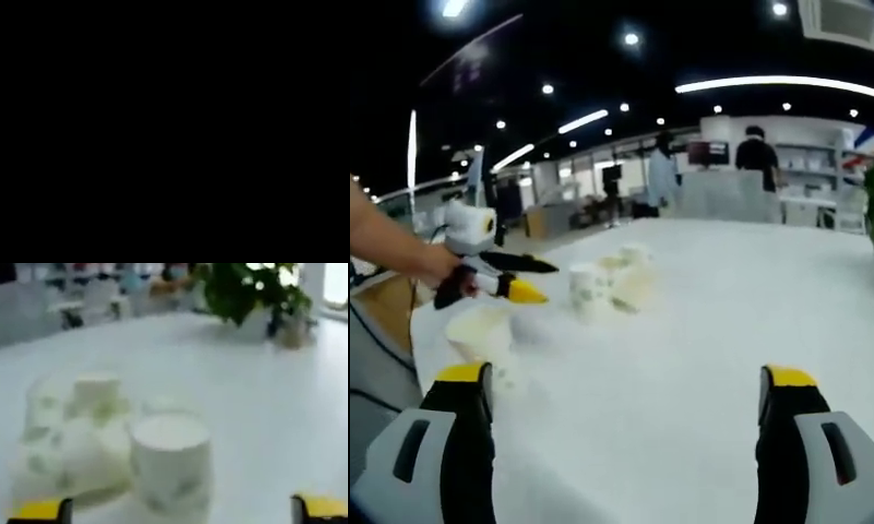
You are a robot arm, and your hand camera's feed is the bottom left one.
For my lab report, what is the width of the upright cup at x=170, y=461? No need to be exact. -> 2 in
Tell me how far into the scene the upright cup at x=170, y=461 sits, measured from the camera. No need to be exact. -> 5 in
